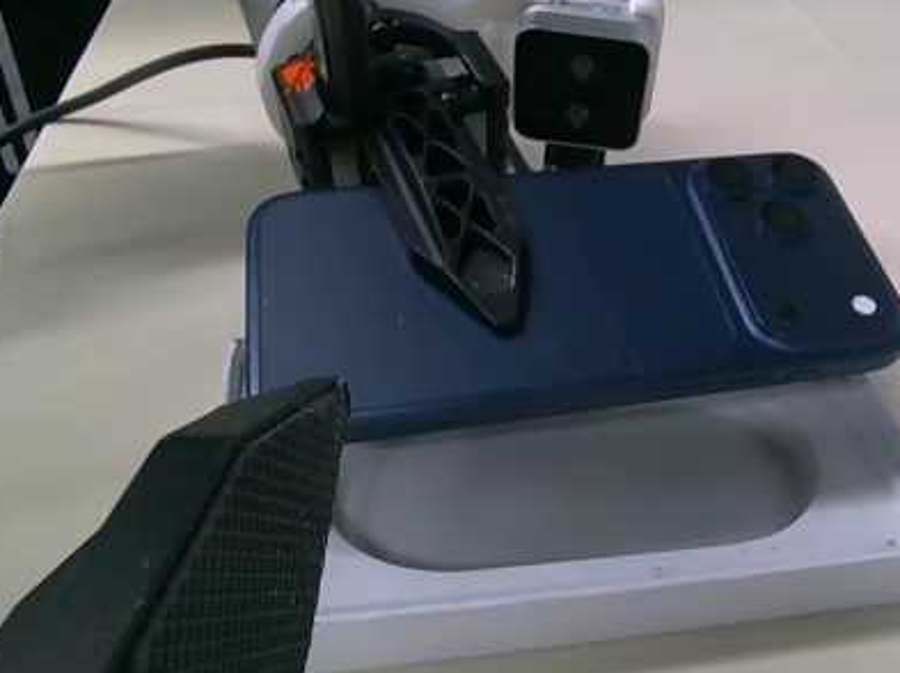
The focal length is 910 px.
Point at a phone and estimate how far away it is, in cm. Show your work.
Pixel: (683, 278)
Endpoints: (247, 322), (882, 270)
Apparent size = sqrt((882 - 247)**2 + (322 - 270)**2) = 637 px
True size ~ 14.7 cm
Distance = focal length * true size / apparent size = 910 * 14.7 / 637 = 21.0 cm
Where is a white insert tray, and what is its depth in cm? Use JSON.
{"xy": [779, 502], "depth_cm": 23.0}
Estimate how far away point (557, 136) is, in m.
0.259
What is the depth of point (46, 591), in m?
0.060
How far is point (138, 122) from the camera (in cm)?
36.8
